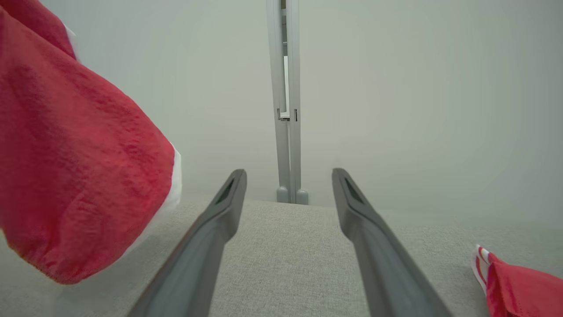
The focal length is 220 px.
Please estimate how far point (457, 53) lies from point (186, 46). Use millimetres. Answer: Around 726 mm
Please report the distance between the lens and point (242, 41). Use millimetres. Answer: Around 610 mm
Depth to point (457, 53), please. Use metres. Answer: Around 0.494 m
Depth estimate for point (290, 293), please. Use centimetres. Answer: Around 23.9 cm
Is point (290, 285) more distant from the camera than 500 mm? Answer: Nope
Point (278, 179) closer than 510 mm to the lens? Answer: Nope
